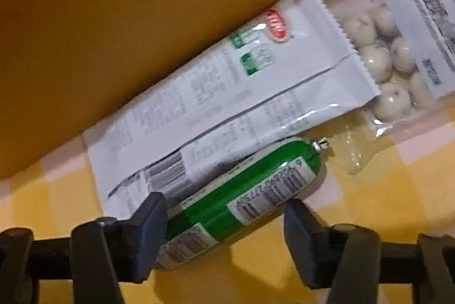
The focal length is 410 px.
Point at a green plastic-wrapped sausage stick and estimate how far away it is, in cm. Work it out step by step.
Location: (243, 198)
Edges: (219, 177), (250, 226)
Span in the image = sqrt((250 - 219)^2 + (226 - 177)^2) = 58 px
True span: about 2.2 cm
Distance from the camera = focal length * true span / span in the image = 410 * 2.2 / 58 = 15.6 cm
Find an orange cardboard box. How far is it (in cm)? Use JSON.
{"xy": [134, 3], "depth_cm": 14.2}
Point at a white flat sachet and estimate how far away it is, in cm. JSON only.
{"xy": [233, 90], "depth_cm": 17.4}
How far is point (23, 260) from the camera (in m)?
0.07
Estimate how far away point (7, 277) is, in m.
0.07
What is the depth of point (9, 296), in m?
0.06
